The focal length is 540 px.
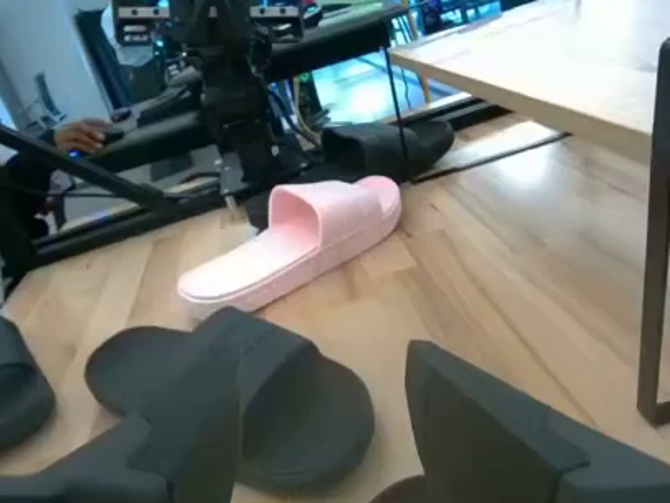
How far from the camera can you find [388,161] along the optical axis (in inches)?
24.09

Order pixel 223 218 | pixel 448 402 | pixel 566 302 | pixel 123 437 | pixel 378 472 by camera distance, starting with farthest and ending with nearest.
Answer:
pixel 223 218 > pixel 566 302 > pixel 378 472 > pixel 448 402 > pixel 123 437

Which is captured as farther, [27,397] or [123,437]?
[27,397]

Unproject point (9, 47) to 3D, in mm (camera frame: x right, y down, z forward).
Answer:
(-1982, -1244, 3098)

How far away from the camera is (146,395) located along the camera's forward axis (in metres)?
0.343

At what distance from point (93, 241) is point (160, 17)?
34.7cm

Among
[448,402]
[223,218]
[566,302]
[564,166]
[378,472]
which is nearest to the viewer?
[448,402]

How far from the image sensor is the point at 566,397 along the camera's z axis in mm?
295

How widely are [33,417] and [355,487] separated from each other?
0.822 ft

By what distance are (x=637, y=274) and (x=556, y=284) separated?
0.049m

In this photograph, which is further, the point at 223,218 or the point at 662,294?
the point at 223,218

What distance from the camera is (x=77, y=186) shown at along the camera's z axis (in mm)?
743

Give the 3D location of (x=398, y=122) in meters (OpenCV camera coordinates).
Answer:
(0.073, -0.151, 0.645)

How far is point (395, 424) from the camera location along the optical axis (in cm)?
30.6

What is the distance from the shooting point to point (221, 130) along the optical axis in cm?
69.4

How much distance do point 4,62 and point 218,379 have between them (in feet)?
12.507

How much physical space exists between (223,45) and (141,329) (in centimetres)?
30.9

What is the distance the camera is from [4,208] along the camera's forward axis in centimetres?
68.2

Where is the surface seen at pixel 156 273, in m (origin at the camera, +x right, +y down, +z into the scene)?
(-0.202, 0.024, 0.590)

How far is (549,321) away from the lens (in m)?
0.354

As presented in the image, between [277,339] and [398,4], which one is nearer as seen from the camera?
[277,339]

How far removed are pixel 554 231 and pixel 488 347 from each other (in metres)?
0.152

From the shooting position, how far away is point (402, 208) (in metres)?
0.522
